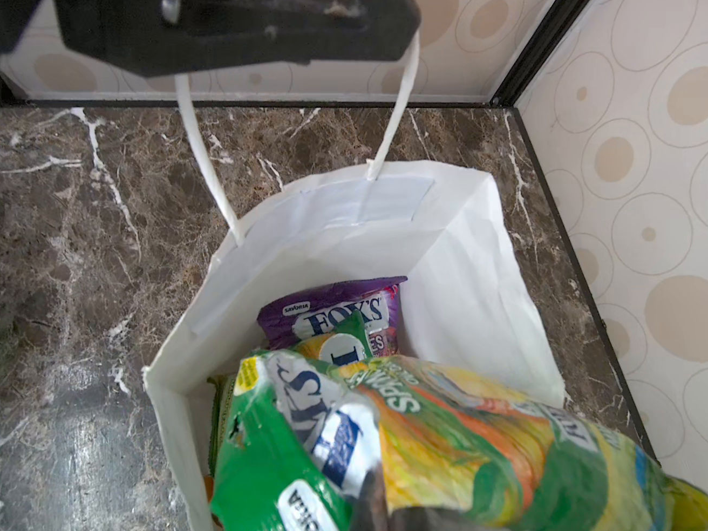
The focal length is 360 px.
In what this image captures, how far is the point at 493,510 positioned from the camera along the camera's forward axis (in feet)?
0.267

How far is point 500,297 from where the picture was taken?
0.202m

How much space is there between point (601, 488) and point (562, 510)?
0.72 inches

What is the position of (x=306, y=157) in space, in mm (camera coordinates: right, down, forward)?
(-61, -135, 503)

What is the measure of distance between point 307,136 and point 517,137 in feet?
1.166

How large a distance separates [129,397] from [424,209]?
0.331 meters

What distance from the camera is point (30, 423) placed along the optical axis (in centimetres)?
34.7

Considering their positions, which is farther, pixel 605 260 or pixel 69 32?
pixel 605 260

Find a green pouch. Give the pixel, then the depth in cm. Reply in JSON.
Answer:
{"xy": [275, 498], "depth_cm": 9.0}

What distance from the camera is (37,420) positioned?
349 mm

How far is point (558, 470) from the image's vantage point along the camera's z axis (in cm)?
9.6

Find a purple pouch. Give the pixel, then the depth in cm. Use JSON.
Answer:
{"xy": [331, 313], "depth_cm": 30.5}

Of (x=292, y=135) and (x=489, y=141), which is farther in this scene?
(x=489, y=141)

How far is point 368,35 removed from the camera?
110 mm

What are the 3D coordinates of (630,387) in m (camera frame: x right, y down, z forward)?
(0.414, 0.171, 0.496)

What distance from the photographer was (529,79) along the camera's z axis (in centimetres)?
61.3

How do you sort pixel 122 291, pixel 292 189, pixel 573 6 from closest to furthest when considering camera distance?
pixel 292 189
pixel 122 291
pixel 573 6

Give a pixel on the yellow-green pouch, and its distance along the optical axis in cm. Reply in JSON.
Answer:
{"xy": [517, 452], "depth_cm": 9.3}

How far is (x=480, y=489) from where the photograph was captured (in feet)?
0.267

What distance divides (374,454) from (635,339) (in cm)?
57.3
